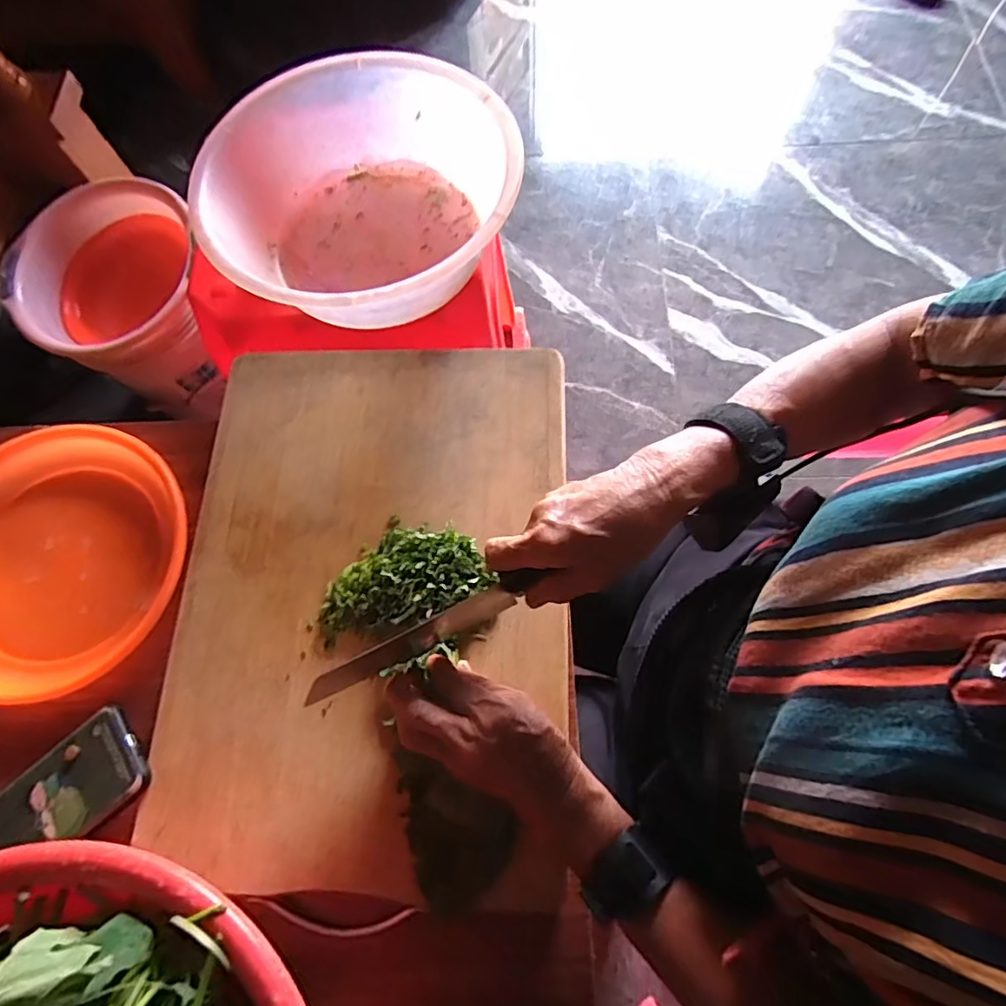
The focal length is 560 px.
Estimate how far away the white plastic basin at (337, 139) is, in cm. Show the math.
Edges: (188, 189), (520, 189)
Physical size: about 30.8 cm
Size in pixels = 520 - 188 = 332 px
Distance = focal length * physical size / size in pixels = 560 * 30.8 / 332 = 52.0 cm
